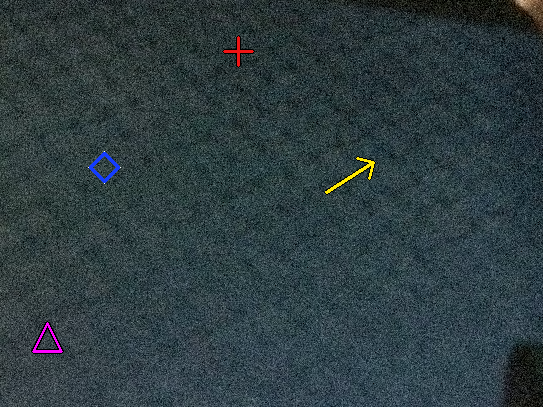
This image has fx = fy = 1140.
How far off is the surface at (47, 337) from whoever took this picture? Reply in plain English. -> The camera sees the surface at (47, 337) at a depth of 10.0 inches.
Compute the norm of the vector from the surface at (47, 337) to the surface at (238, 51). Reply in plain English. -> A string stretched from the surface at (47, 337) to the surface at (238, 51) would measure 4.6 inches.
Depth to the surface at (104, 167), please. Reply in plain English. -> The camera sees the surface at (104, 167) at a depth of 11.5 inches.
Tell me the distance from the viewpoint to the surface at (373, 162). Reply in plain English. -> The surface at (373, 162) sits 12.2 inches from the camera.
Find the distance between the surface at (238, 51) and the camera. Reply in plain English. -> Along the camera's viewing axis, the surface at (238, 51) is 13.2 inches out.
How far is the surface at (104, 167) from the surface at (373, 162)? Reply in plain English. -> The direct distance between the surface at (104, 167) and the surface at (373, 162) works out to 2.9 inches.
